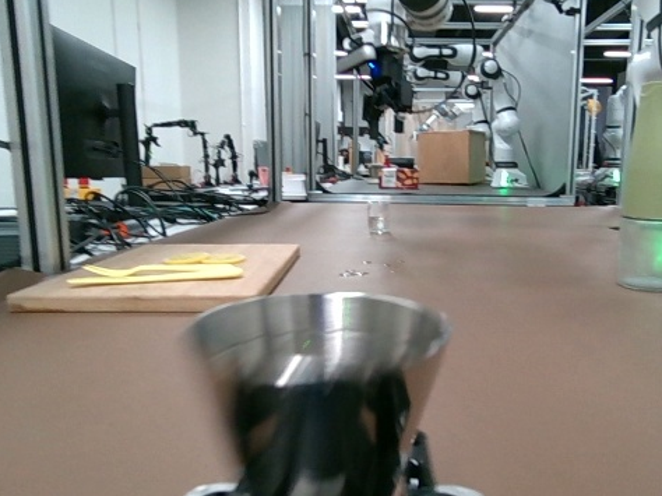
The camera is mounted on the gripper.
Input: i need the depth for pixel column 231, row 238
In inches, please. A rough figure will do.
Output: About 41 in
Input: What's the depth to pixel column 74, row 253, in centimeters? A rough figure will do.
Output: About 87 cm
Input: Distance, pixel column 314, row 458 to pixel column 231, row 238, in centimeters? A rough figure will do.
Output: About 95 cm
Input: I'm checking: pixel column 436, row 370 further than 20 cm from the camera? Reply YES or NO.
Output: NO
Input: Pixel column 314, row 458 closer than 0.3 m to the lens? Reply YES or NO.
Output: YES
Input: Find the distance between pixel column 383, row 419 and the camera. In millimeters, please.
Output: About 108 mm
